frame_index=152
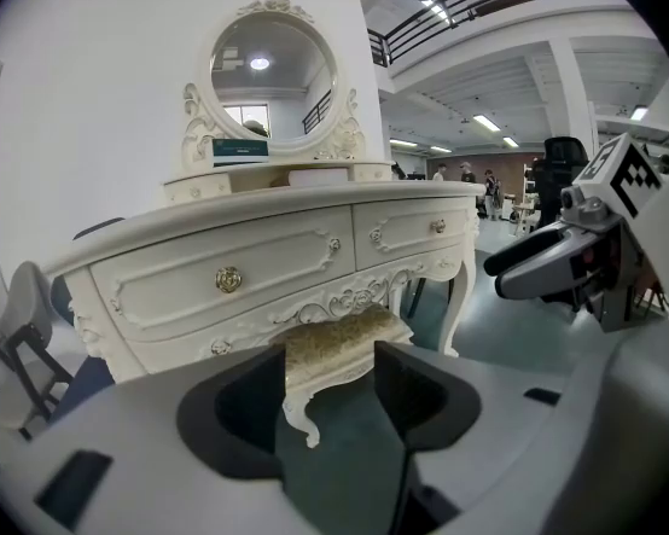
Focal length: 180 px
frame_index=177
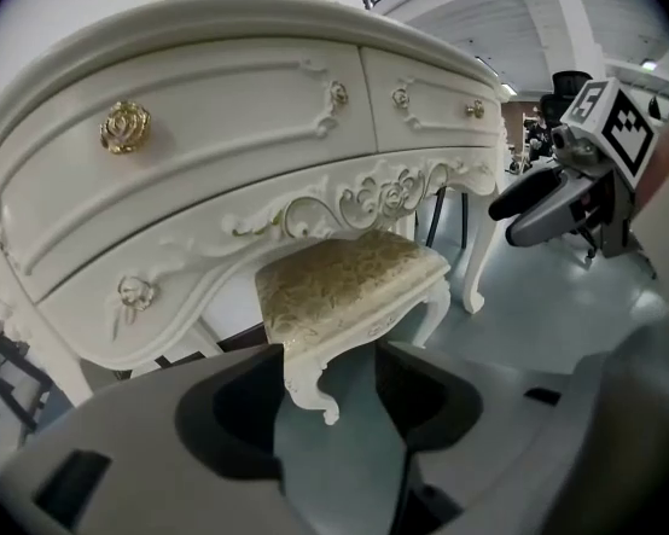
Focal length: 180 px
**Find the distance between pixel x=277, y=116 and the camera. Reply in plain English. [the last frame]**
About 7.7 cm from the camera.

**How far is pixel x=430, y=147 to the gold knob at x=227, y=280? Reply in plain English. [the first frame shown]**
Looks like 446.5 cm.

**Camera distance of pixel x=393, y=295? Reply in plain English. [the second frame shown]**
20.1 cm or so.

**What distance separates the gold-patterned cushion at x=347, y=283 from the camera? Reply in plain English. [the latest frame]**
It's roughly 21.5 cm from the lens.

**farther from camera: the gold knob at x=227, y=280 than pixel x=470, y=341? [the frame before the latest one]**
No.

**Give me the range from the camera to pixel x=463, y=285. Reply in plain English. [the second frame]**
I'd estimate 44.2 cm.

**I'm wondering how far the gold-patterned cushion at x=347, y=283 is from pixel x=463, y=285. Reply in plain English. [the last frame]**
The distance is about 41.2 cm.

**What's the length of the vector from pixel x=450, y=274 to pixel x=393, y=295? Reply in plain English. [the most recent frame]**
Close to 55.1 cm.

